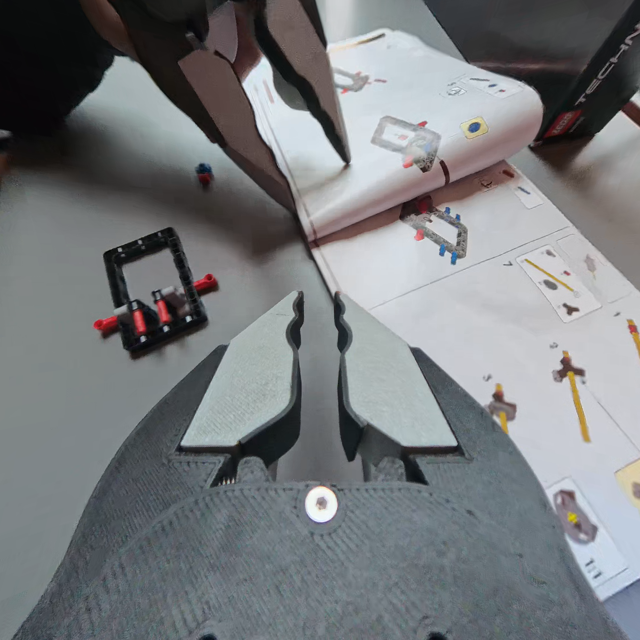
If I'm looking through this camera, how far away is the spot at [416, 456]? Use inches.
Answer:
The camera is 2.5 in from the spot at [416, 456].
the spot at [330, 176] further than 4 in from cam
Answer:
yes
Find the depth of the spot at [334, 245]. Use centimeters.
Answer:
The depth is 20.7 cm.
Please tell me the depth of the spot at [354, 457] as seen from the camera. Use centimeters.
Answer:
The spot at [354, 457] sits about 14.9 cm away.
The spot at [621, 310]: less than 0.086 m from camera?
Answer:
no
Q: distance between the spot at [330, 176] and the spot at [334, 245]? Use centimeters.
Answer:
Somewhere around 5.7 cm.
